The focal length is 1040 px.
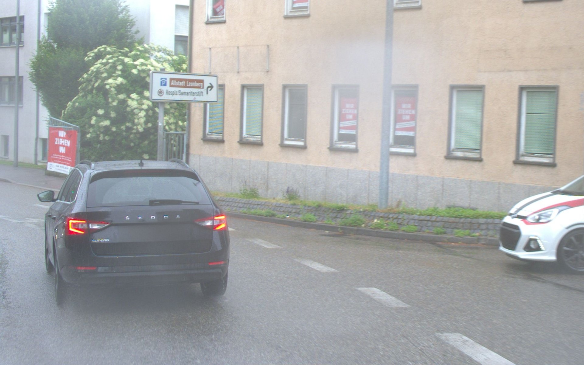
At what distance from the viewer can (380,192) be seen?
23.7 meters

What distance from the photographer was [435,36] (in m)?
22.3

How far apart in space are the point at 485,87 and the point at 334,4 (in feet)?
16.4

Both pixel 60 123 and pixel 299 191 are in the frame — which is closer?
pixel 299 191

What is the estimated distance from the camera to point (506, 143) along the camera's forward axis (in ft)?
68.7

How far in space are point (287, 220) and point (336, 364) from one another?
12.6 m

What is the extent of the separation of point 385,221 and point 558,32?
5.19 m

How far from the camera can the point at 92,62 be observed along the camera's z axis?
131 ft

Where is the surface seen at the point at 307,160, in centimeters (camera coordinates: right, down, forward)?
(43, -45, 2563)

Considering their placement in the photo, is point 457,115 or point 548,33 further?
point 457,115

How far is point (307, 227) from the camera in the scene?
65.2 ft

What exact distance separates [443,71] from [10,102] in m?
35.6

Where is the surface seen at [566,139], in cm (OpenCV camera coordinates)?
(526, -75, 1984)

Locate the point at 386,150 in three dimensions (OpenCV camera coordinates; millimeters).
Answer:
(2172, -640, 23517)

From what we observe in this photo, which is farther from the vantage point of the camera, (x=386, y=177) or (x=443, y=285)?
(x=386, y=177)

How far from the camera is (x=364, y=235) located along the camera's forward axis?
60.6 ft

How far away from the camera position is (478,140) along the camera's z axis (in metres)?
21.7

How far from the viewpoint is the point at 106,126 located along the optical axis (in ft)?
122

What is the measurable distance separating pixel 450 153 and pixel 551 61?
3.09 m

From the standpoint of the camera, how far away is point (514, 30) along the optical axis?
818 inches

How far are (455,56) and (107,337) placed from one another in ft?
46.4

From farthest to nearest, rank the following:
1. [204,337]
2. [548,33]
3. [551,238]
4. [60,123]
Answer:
1. [60,123]
2. [548,33]
3. [551,238]
4. [204,337]

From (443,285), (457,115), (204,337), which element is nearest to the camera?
(204,337)
